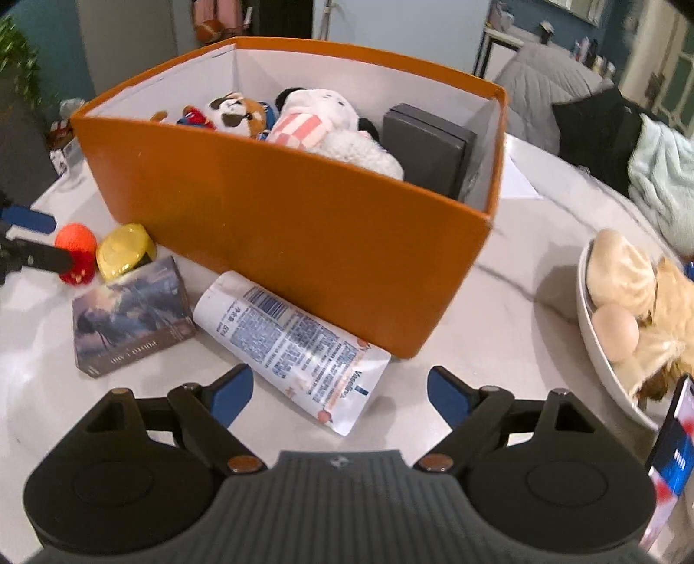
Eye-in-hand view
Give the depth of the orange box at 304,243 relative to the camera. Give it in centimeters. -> Maybe 15.3 centimeters.
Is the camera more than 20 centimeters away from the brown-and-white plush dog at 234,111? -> Yes.
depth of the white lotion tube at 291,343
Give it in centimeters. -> 17.9 centimeters.
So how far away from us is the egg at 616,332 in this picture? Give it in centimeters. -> Around 16.7 centimeters.
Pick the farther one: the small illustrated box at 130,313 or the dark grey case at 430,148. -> I think the dark grey case.
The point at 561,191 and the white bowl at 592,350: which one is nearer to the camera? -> It looks like the white bowl at 592,350 is nearer.
